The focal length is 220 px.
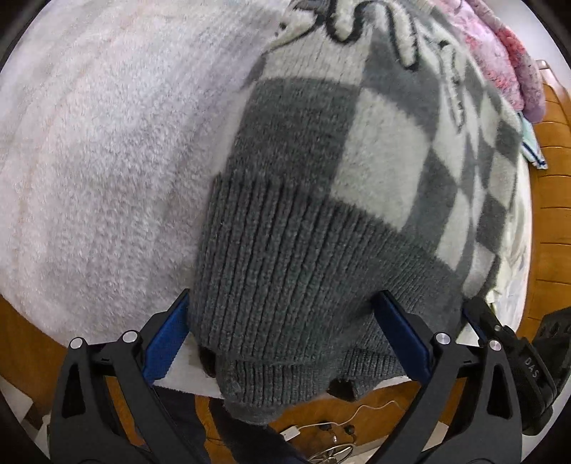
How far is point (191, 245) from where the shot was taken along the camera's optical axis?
10.6 cm

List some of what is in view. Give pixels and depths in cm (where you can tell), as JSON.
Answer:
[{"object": "checkered sweater", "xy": [357, 186]}, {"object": "white fleece blanket", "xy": [106, 160], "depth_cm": 8.3}]

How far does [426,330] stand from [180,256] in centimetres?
12.1

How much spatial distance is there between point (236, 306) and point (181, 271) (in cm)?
4.7

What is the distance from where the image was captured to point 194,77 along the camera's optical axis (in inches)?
3.77

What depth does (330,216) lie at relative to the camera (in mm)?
75

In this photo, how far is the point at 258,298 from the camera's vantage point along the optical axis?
0.077 meters

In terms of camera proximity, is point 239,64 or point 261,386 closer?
point 261,386

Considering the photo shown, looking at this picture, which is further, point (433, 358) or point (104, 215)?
point (104, 215)

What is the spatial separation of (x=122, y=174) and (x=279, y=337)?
10.9cm

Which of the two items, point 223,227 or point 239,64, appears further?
point 239,64

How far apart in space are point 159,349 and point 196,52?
15.8 centimetres

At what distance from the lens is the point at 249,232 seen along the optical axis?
0.238 feet

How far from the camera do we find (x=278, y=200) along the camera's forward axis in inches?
2.79

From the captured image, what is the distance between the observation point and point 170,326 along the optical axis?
0.247ft

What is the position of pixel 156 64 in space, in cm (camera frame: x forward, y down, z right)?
(8.5, -10.0, -7.8)

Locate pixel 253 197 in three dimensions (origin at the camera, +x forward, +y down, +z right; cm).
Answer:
(7.1, -1.1, -1.1)

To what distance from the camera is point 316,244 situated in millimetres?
76
